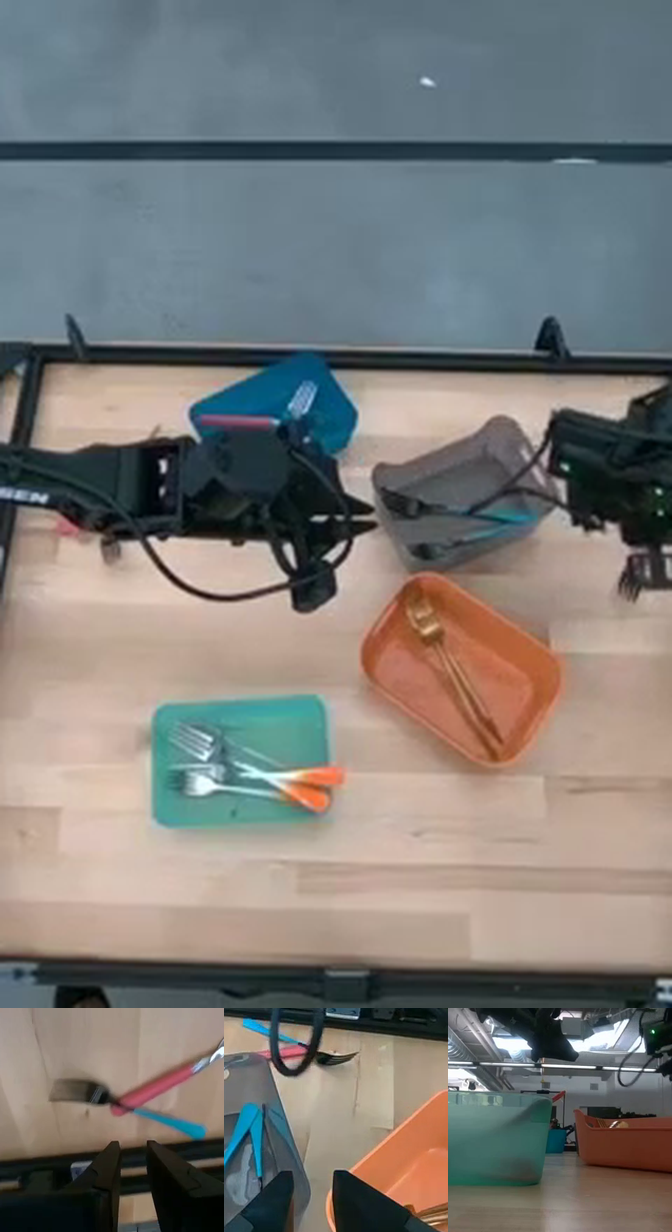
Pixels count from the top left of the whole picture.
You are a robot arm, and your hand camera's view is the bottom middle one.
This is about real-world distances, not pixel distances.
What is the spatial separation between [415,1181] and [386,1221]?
0.296 meters

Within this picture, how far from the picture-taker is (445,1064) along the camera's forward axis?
0.499m

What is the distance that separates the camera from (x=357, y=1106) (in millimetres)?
428

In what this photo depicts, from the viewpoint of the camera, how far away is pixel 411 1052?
0.509m

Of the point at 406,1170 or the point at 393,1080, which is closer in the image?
the point at 406,1170

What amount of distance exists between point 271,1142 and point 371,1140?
0.112 m

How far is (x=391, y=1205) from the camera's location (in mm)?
83

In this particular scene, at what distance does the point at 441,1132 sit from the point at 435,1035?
8.38 inches

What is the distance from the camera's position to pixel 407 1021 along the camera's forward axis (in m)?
0.534

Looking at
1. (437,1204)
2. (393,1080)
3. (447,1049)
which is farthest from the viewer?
(447,1049)

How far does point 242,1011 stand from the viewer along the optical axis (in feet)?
1.736

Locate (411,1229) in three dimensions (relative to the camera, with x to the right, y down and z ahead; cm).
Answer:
(1.5, 2.2, 7.1)

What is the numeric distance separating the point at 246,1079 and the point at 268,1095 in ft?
0.099

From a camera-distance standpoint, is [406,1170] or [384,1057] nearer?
[406,1170]

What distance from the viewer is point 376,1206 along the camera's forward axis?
81 millimetres

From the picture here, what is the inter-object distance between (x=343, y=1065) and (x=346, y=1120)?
0.099m

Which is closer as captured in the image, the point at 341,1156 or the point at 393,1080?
the point at 341,1156

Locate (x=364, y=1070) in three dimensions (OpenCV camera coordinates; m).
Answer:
(0.037, -0.066, 0.474)

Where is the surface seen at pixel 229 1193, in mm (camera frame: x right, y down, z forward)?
(-105, 72, 324)

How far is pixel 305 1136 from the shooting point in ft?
1.276

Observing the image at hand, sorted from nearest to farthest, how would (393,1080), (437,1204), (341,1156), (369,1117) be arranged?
(437,1204) → (341,1156) → (369,1117) → (393,1080)

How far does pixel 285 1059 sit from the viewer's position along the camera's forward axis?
47.3 centimetres

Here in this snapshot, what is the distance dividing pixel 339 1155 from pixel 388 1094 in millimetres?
118
